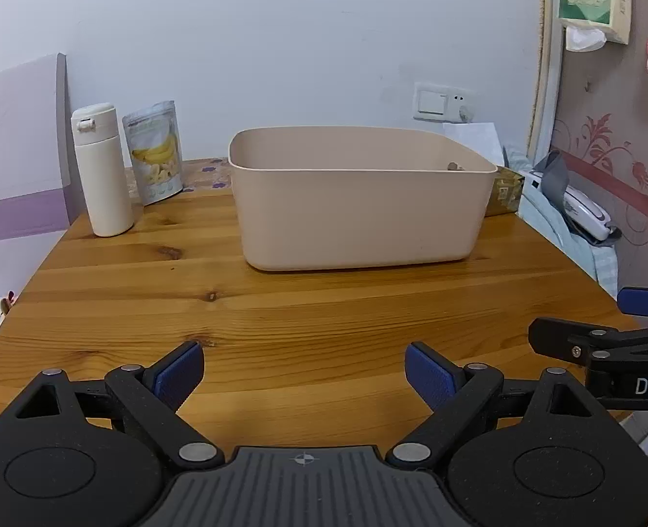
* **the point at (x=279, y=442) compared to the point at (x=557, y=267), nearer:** point at (x=279, y=442)
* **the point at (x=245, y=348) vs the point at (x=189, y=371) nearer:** point at (x=189, y=371)
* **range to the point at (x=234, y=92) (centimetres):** 67.8
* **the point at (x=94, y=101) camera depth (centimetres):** 60.3
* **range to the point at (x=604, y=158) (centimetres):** 65.7
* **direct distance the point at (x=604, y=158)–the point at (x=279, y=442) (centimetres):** 91.5
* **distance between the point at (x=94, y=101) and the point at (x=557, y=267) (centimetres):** 89.3
